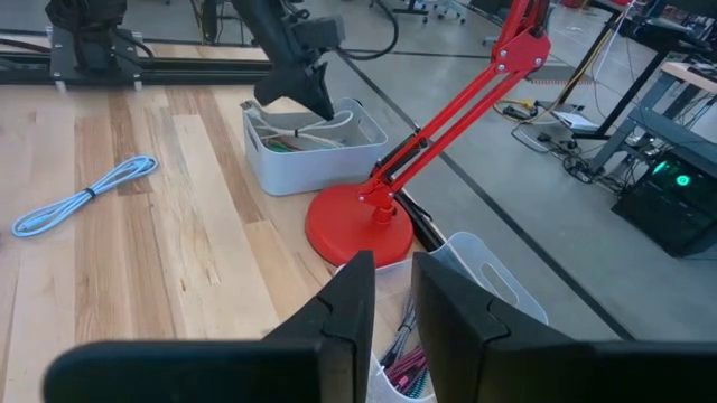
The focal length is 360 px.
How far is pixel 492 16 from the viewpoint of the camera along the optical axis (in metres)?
5.650

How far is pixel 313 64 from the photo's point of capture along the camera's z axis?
0.441 meters

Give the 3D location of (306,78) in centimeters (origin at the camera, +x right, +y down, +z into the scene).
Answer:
(-6.3, -15.1, 44.1)

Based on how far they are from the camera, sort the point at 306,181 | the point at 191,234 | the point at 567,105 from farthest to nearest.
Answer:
1. the point at 567,105
2. the point at 306,181
3. the point at 191,234

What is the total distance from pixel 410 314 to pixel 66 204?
0.414 m

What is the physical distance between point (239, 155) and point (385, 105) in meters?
2.537

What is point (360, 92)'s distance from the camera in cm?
302.8

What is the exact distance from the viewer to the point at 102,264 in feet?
1.264

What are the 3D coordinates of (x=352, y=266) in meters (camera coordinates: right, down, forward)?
(-0.002, 0.016, 0.094)

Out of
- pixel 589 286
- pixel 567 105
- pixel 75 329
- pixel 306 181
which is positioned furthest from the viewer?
pixel 567 105

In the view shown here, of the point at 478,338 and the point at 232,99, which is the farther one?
the point at 232,99

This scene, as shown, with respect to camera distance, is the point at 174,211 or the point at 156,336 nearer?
the point at 156,336

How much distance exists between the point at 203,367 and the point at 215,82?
77.6 cm

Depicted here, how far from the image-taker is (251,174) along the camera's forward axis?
548mm

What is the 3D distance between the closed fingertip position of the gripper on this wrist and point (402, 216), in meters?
0.414

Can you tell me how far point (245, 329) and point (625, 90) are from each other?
4.213 metres

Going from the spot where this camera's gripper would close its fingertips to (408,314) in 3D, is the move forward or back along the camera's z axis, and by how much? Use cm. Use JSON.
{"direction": "forward", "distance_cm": 30.5}

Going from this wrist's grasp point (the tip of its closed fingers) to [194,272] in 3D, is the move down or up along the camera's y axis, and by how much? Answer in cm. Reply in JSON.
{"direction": "down", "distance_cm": 5.7}

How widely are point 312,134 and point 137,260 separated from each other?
12.98 inches

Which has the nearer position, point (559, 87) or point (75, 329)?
point (75, 329)

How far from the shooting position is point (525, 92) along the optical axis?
386.4 cm

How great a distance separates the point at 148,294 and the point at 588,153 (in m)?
3.616

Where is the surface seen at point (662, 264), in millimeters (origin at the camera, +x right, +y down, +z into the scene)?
(1947, 388, 2333)

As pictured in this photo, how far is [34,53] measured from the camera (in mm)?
623

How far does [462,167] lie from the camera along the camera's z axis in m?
2.585

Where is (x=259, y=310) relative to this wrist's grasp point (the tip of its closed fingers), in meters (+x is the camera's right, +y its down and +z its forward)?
(-0.117, 0.095, 0.283)

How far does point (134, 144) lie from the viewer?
53.4cm
